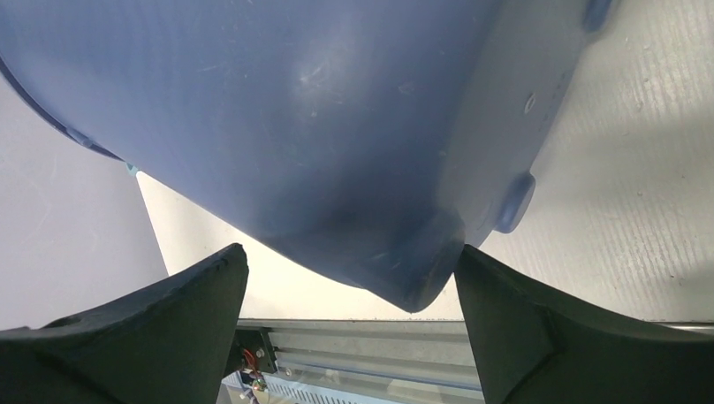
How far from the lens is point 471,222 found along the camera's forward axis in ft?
0.45

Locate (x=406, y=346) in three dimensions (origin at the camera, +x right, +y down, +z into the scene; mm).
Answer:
(48, 143, 374)

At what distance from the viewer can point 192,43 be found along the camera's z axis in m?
0.11

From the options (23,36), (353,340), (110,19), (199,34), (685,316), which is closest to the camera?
(199,34)

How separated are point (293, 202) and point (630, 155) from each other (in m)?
0.20

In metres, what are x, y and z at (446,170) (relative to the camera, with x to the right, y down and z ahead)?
(0.024, -0.009, 0.103)

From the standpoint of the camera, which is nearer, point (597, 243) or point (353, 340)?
point (597, 243)

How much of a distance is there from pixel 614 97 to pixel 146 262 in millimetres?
908

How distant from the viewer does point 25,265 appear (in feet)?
2.30

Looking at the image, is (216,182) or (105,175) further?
(105,175)

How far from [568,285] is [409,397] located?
0.21 metres

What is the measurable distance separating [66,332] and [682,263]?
27.6 centimetres

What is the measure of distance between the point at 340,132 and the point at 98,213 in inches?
35.13

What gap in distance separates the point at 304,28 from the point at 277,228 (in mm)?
63

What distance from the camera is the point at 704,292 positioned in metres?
0.21

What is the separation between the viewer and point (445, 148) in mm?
99

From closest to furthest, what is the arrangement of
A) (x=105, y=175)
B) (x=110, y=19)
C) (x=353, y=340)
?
1. (x=110, y=19)
2. (x=353, y=340)
3. (x=105, y=175)

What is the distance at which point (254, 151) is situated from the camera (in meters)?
0.12

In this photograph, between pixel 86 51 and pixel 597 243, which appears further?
pixel 597 243

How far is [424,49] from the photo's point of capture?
0.286 feet

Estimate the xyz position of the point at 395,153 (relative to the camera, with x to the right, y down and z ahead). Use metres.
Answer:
(0.010, -0.012, 0.098)

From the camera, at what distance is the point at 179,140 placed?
139mm

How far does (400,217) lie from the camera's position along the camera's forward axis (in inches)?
4.18
